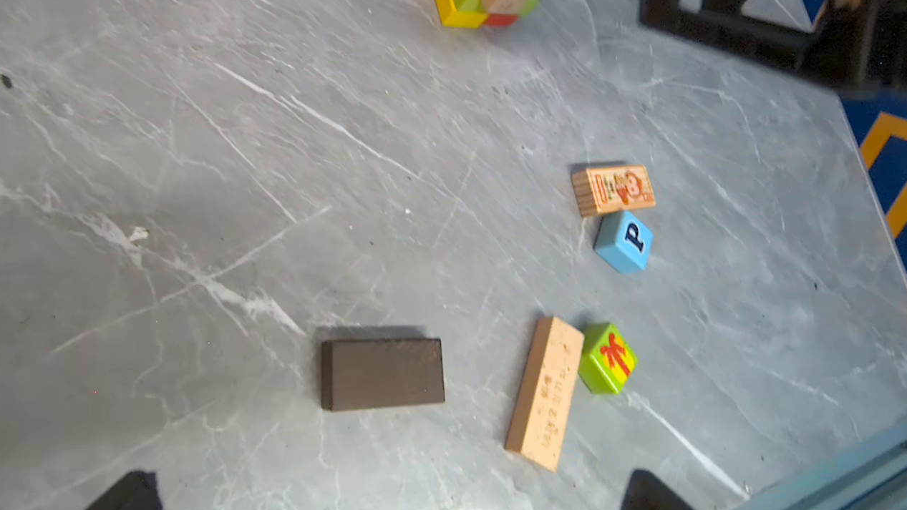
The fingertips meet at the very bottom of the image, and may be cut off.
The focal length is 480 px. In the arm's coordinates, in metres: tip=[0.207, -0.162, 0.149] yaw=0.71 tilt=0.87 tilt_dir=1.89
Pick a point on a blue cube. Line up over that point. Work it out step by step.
Blue cube: at (625, 242)
Spot straight below the gripper: (255, 443)
Error right in the picture ≈ 0.224 m
Error up in the picture ≈ 0.107 m
Picture right, in the arm's axes = (cos(yaw), sin(yaw)) = (cos(0.71), sin(0.71)) = (0.758, 0.652)
Picture up, in the arm's axes = (-sin(yaw), cos(yaw)) = (-0.652, 0.758)
Move = error right · picture right + error up · picture up = 0.224 · (0.758, 0.652) + 0.107 · (-0.652, 0.758) = (0.100, 0.227) m
Target = tip + move = (0.207, -0.162) + (0.100, 0.227) = (0.307, 0.065) m
Distance to move = √(0.100² + 0.227²) = 0.248 m
Lined up to begin with (within 0.02 m)? 0.248 ≥ 0.02, so no
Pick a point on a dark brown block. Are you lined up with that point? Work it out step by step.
Dark brown block: at (384, 374)
Spot straight below the gripper: (255, 443)
Error right in the picture ≈ 0.055 m
Error up in the picture ≈ 0.028 m
Picture right, in the arm's axes = (cos(yaw), sin(yaw)) = (cos(0.71), sin(0.71)) = (0.758, 0.652)
Picture up, in the arm's axes = (-sin(yaw), cos(yaw)) = (-0.652, 0.758)
Move = error right · picture right + error up · picture up = 0.055 · (0.758, 0.652) + 0.028 · (-0.652, 0.758) = (0.023, 0.057) m
Target = tip + move = (0.207, -0.162) + (0.023, 0.057) = (0.230, -0.105) m
Distance to move = √(0.023² + 0.057²) = 0.061 m
Lined up (within 0.02 m)? 0.061 ≥ 0.02, so no
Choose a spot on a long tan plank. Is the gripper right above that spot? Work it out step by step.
Long tan plank: at (545, 394)
Spot straight below the gripper: (255, 443)
Error right in the picture ≈ 0.152 m
Error up in the picture ≈ 0.019 m
Picture right, in the arm's axes = (cos(yaw), sin(yaw)) = (cos(0.71), sin(0.71)) = (0.758, 0.652)
Picture up, in the arm's axes = (-sin(yaw), cos(yaw)) = (-0.652, 0.758)
Move = error right · picture right + error up · picture up = 0.152 · (0.758, 0.652) + 0.019 · (-0.652, 0.758) = (0.103, 0.114) m
Target = tip + move = (0.207, -0.162) + (0.103, 0.114) = (0.310, -0.048) m
Distance to move = √(0.103² + 0.114²) = 0.154 m
Lined up (within 0.02 m)? 0.154 ≥ 0.02, so no
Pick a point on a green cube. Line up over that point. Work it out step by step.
Green cube: at (607, 360)
Spot straight below the gripper: (255, 443)
Error right in the picture ≈ 0.196 m
Error up in the picture ≈ 0.036 m
Picture right, in the arm's axes = (cos(yaw), sin(yaw)) = (cos(0.71), sin(0.71)) = (0.758, 0.652)
Picture up, in the arm's axes = (-sin(yaw), cos(yaw)) = (-0.652, 0.758)
Move = error right · picture right + error up · picture up = 0.196 · (0.758, 0.652) + 0.036 · (-0.652, 0.758) = (0.125, 0.155) m
Target = tip + move = (0.207, -0.162) + (0.125, 0.155) = (0.332, -0.007) m
Distance to move = √(0.125² + 0.155²) = 0.199 m
Lined up to begin with (within 0.02 m)? 0.199 ≥ 0.02, so no
